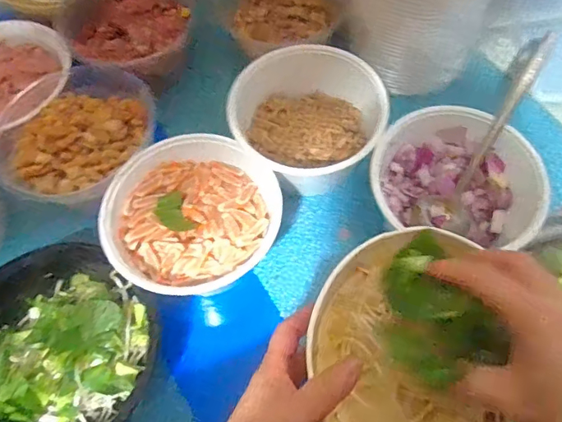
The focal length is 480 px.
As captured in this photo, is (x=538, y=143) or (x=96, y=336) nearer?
(x=96, y=336)

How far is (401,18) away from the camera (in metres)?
0.525

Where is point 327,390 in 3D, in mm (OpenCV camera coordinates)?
(29, 108, 297)

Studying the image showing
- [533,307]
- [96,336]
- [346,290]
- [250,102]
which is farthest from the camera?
[250,102]

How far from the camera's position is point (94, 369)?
0.456m

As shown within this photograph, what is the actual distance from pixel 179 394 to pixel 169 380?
17mm

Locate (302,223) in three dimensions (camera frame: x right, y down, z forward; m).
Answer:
(0.026, 0.013, 0.550)

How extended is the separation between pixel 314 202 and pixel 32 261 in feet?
0.986

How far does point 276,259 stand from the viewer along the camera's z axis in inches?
21.11

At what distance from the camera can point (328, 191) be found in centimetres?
55.4

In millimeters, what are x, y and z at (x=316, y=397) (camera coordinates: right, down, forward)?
(22, 111, 295)

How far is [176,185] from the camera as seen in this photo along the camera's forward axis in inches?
19.96

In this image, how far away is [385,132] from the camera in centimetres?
48.8

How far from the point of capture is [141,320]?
0.488 metres

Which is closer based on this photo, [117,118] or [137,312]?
[137,312]

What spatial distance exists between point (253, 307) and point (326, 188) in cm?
15.6

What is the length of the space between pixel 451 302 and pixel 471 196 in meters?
0.253

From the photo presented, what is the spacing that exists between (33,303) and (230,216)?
22.3 cm

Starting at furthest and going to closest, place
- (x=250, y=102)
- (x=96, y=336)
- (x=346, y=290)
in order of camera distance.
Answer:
(x=250, y=102) > (x=96, y=336) > (x=346, y=290)

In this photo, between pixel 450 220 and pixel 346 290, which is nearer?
pixel 346 290

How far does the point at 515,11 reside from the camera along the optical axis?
0.541 m

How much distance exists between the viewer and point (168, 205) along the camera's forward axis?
19.19 inches

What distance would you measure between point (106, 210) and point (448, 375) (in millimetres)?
345
